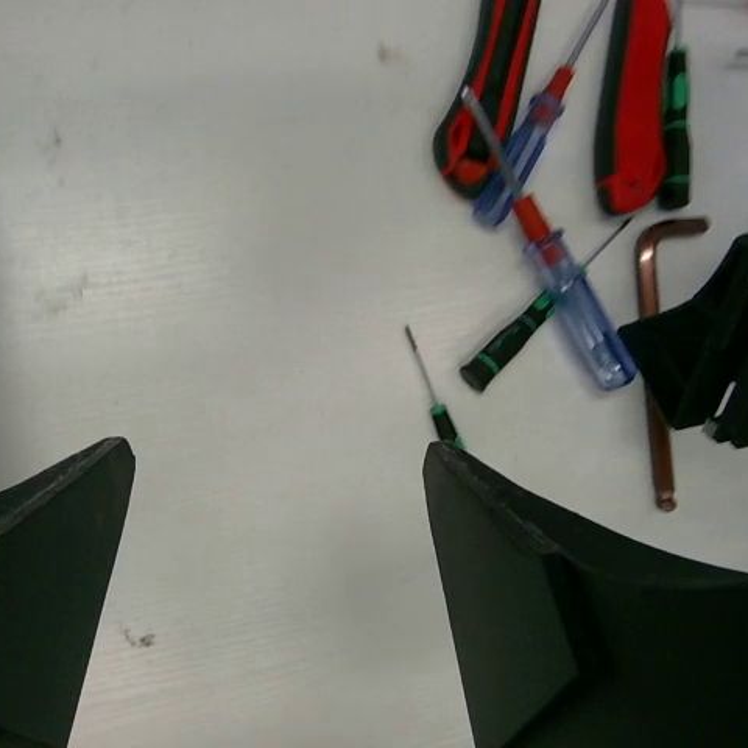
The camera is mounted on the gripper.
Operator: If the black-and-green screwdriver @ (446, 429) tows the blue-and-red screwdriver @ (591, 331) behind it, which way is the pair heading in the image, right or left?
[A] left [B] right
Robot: [A] left
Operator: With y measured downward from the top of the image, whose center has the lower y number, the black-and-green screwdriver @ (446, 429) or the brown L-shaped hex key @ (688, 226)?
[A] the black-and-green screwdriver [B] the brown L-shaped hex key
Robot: [B] the brown L-shaped hex key
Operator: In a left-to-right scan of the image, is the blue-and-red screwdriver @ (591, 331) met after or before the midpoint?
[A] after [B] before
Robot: [A] after
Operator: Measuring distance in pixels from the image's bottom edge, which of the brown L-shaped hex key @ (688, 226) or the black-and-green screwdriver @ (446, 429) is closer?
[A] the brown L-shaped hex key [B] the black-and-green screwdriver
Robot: [B] the black-and-green screwdriver
